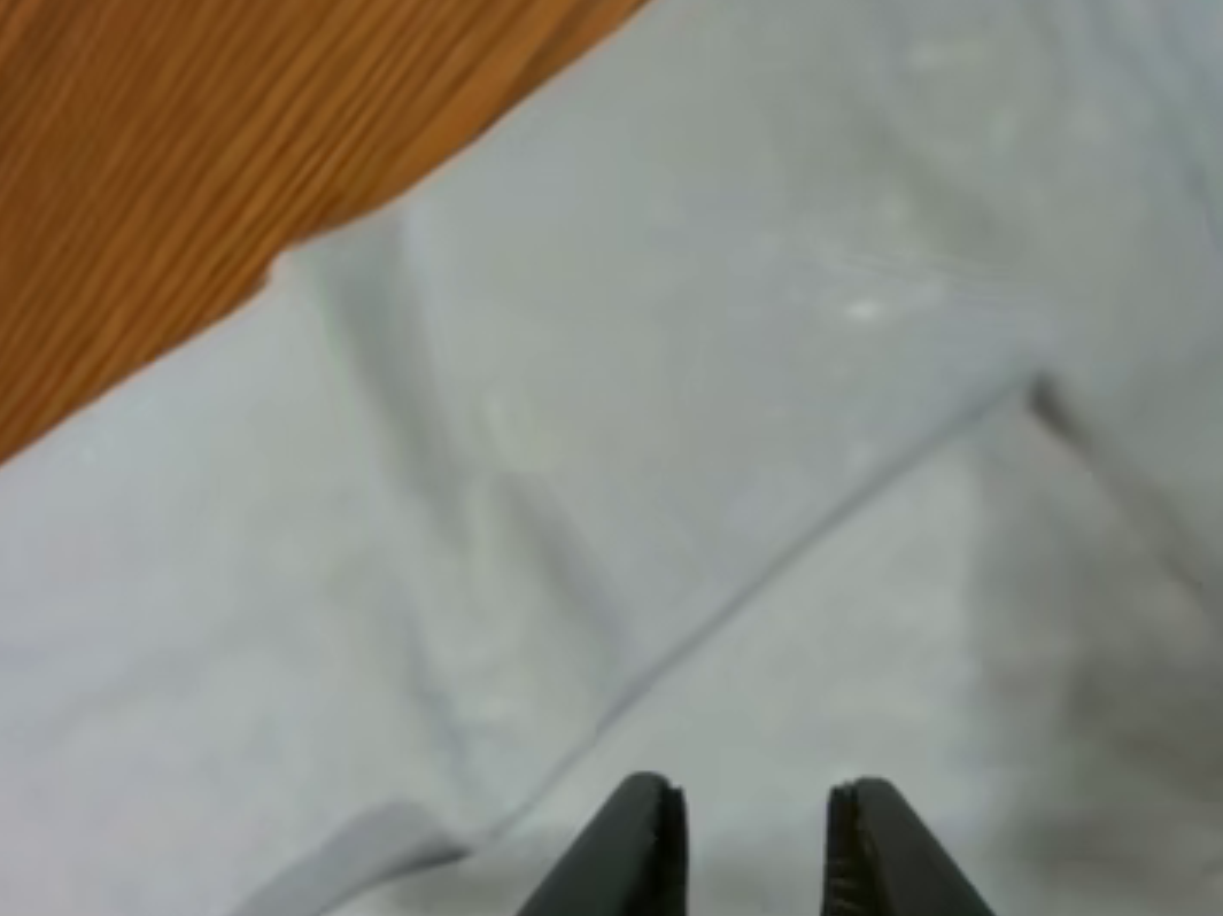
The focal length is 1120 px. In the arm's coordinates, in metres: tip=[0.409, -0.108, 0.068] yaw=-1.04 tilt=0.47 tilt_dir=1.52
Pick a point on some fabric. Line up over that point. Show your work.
Fabric: pixel (835, 435)
Where the gripper would land: (955, 586)
Offset right in the image ≈ -0.019 m
Offset up in the image ≈ 0.021 m
Image right, in the arm's axes = (cos(yaw), sin(yaw)) = (cos(-1.04), sin(-1.04)) = (0.506, -0.862)
Image up, in the arm's axes = (-sin(yaw), cos(yaw)) = (0.862, 0.506)
Move = offset right × image right + offset up × image up = -0.019 × (0.506, -0.862) + 0.021 × (0.862, 0.506) = (0.008, 0.027) m
Target = tip + move = (0.409, -0.108) + (0.008, 0.027) = (0.417, -0.081) m
Distance to move = √(0.008² + 0.027²) = 0.028 m
Already lined up (within 0.02 m)? 0.028 ≥ 0.02, so no
